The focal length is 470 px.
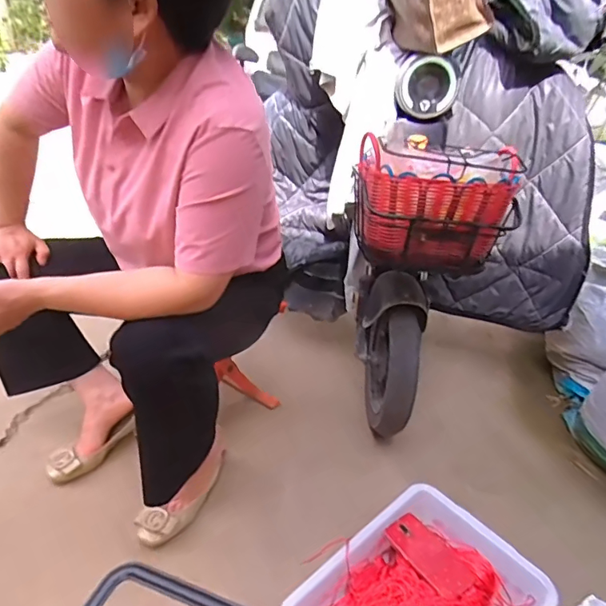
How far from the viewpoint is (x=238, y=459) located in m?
1.085

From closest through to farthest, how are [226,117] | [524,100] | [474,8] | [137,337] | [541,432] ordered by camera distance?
1. [226,117]
2. [137,337]
3. [474,8]
4. [524,100]
5. [541,432]

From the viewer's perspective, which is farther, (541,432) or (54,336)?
(541,432)

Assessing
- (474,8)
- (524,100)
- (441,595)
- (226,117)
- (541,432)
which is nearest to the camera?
(226,117)

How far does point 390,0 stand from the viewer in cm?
106.1

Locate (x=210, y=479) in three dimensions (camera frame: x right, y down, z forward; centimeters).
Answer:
(-20.0, 38.2, 101.5)

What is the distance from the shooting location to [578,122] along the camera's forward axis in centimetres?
113.8

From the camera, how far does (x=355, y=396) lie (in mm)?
1444

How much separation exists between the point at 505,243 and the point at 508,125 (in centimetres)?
32.6

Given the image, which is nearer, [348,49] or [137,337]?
[137,337]

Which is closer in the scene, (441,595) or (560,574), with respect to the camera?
(441,595)

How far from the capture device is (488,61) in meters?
1.153

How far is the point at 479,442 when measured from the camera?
50.58 inches

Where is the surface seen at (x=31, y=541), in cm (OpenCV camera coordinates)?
(-52.1, 45.8, 90.0)

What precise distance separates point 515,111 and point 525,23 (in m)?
0.190

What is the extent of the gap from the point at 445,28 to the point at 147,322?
32.14 inches

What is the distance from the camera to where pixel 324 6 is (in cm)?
106.4

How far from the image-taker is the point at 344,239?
1.379 m

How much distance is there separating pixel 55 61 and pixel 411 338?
85.1 centimetres

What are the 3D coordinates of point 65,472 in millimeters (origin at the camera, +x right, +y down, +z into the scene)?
(-498, 355, 984)

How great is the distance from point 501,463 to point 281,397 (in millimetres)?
640

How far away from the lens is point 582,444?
1272 mm

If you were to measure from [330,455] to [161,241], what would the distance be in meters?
0.924
